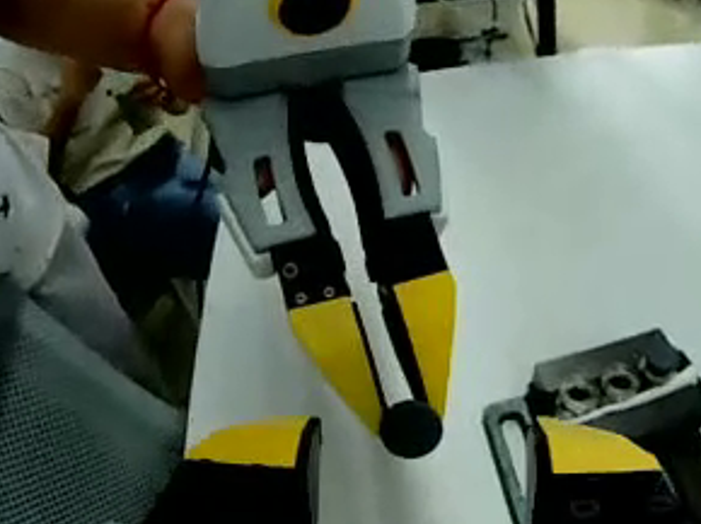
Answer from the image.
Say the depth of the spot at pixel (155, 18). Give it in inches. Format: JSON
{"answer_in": 8.9}
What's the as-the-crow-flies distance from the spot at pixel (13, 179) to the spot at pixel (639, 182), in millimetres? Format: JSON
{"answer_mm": 491}
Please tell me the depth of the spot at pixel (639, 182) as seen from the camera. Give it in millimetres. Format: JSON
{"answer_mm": 416}
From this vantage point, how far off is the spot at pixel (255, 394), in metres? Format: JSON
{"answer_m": 0.332}
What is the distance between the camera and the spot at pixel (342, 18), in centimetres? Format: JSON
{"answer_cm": 15.3}
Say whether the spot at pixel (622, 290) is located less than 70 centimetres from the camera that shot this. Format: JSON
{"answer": true}
